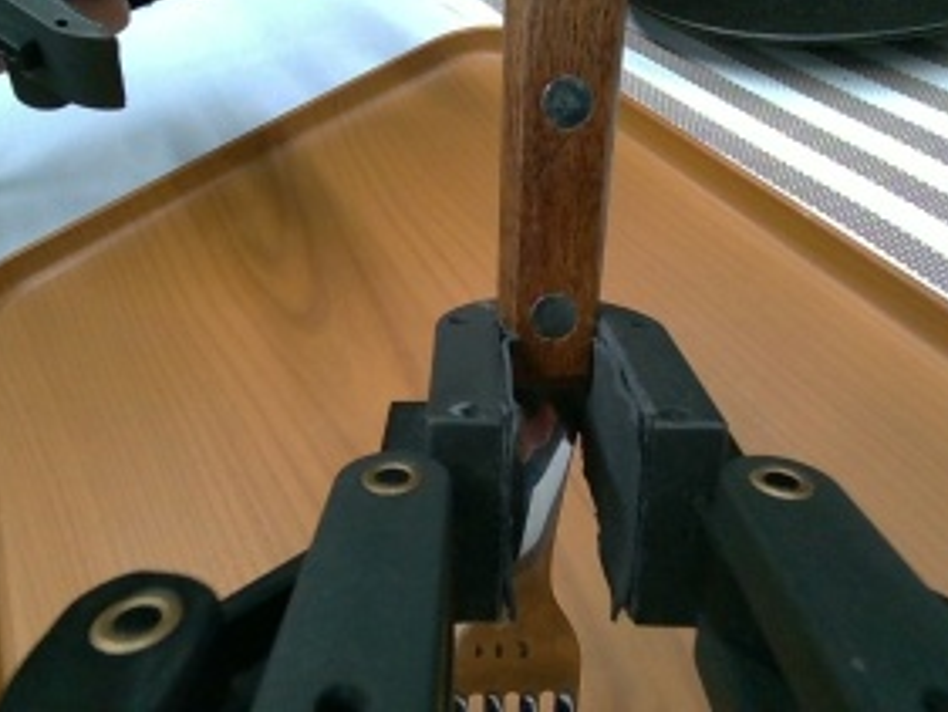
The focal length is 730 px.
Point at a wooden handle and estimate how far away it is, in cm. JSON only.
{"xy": [578, 62], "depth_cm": 7.9}
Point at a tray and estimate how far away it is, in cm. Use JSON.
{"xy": [187, 349], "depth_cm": 25.7}
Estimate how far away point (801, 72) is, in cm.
28.7
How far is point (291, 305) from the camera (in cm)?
25.9
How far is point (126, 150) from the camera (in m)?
0.359
